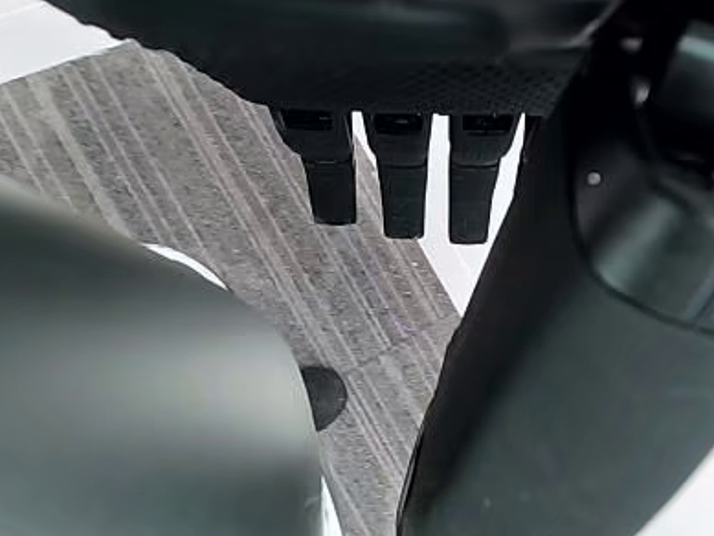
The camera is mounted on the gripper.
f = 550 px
Any idea how far the point at (158, 188) is from the point at (21, 208) in millimetres?
About 585mm
Given the point at (182, 15) and the point at (118, 219), return the one farther from the camera.
The point at (118, 219)
What's the distance to the point at (21, 208) from the camera position in millimetres?
About 69mm
From the camera, how far is the point at (366, 285) in millimetres?
About 625mm
Checking: how far is the point at (74, 232) from my camera right now in millimetres?
About 73mm
How much distance separates the camera from the point at (413, 505) in millimetres?
About 76mm
Find the real distance, not the image one, between the point at (74, 232) and the point at (366, 285). Measure in millimetres.
About 554mm
How far is the point at (118, 219) located from the point at (413, 505) in millimetres?
About 595mm
